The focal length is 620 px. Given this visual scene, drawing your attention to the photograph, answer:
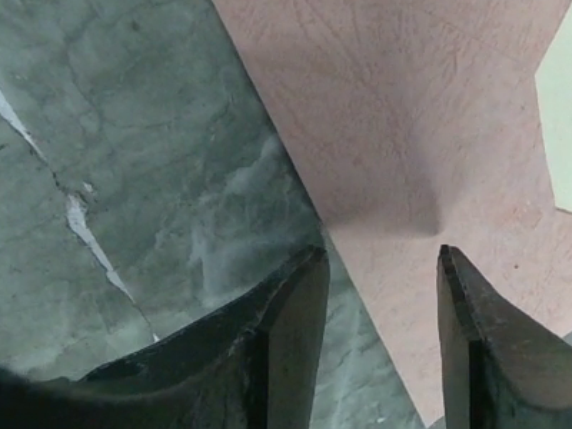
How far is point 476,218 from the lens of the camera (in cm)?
16.1

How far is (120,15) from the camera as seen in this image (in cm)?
11.3

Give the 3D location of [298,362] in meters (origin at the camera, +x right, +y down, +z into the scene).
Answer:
(0.003, 0.029, 0.125)

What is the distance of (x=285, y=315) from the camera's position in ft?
0.359

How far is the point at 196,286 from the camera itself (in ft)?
0.489

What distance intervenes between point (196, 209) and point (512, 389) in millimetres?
89

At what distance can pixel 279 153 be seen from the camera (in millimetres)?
136

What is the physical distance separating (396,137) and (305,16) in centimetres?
3.7

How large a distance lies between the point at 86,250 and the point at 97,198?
0.013 m

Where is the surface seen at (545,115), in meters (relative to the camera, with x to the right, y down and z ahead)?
(0.066, -0.025, 0.148)

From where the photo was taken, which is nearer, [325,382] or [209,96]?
[209,96]

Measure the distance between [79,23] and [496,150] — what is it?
3.84 inches

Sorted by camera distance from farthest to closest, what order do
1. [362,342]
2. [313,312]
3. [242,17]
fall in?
[362,342] > [313,312] > [242,17]

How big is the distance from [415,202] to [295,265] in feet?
0.131

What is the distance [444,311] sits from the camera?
131 millimetres

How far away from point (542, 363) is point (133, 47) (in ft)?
0.288

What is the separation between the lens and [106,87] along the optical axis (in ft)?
0.392

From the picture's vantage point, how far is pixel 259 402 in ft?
0.305

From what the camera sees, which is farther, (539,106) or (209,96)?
(539,106)

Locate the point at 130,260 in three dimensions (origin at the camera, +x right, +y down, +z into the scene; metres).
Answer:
(-0.032, 0.010, 0.140)

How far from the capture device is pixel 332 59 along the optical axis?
127 millimetres

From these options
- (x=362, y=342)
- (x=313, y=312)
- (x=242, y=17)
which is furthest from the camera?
(x=362, y=342)

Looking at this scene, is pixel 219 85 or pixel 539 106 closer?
pixel 219 85
